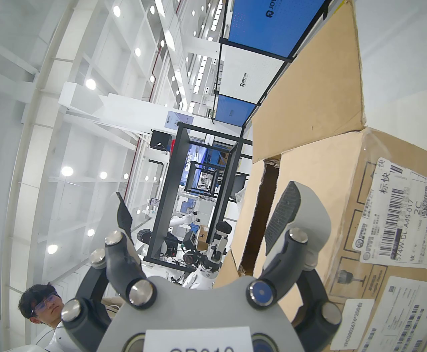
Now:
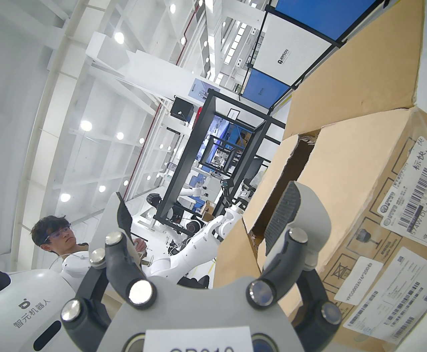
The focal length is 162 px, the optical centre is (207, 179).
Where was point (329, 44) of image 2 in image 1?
[282, 61]
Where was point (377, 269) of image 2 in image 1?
[369, 307]
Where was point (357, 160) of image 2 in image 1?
[321, 191]
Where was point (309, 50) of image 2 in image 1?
[265, 70]
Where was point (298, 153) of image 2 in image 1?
[267, 178]
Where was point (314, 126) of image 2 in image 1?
[276, 151]
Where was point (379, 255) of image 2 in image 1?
[367, 292]
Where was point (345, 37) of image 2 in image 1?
[295, 52]
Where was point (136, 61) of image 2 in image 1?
[110, 104]
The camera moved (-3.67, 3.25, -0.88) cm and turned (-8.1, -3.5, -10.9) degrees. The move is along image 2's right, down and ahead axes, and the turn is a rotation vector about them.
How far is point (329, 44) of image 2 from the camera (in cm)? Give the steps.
Match in image 1: (282, 61)
Lens distortion: too large to triangulate
Estimated depth ≈ 191.0 cm
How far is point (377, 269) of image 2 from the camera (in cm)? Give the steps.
Match in image 1: (369, 307)
Lens distortion: too large to triangulate
Estimated depth ≈ 14.1 cm
